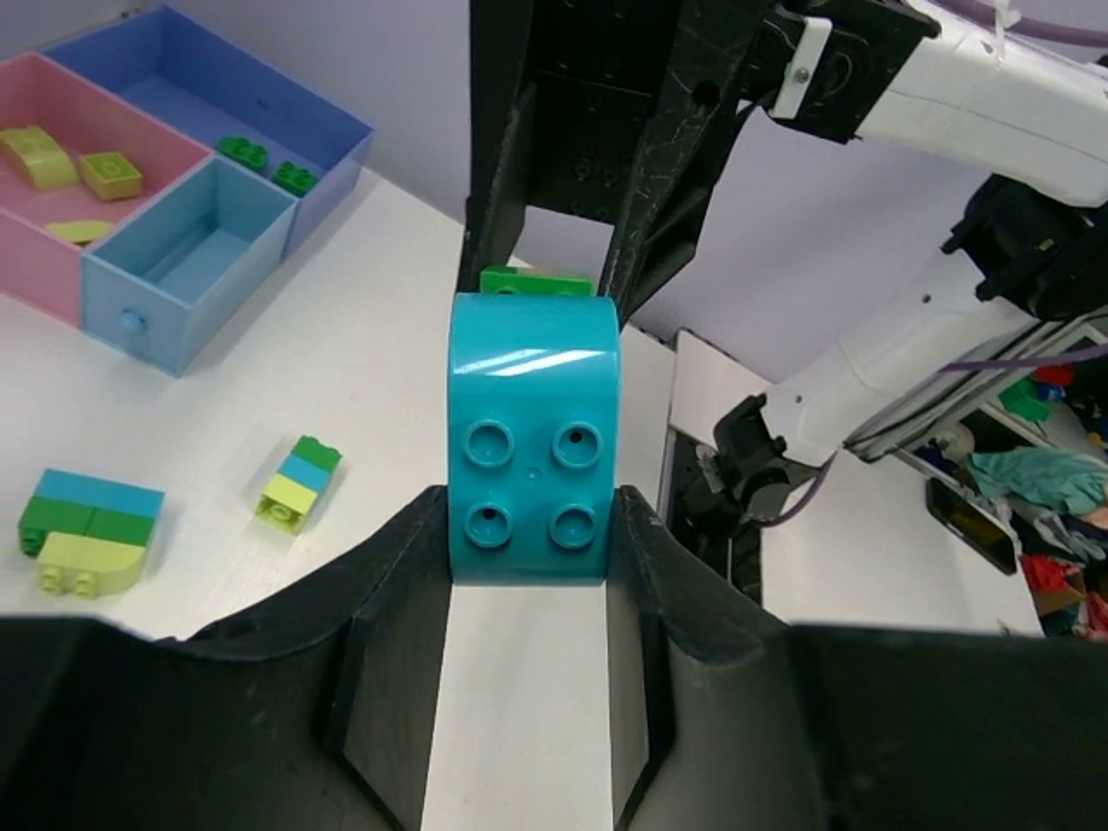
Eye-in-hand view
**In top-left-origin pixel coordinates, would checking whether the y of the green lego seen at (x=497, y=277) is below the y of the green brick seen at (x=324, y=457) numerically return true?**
yes

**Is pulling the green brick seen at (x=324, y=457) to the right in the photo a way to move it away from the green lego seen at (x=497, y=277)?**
no

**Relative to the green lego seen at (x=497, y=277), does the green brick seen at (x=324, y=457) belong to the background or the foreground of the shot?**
the background

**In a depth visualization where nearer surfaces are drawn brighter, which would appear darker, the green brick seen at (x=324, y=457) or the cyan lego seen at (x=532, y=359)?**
the green brick

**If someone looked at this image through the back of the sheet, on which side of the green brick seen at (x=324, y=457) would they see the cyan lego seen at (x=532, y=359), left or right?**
left

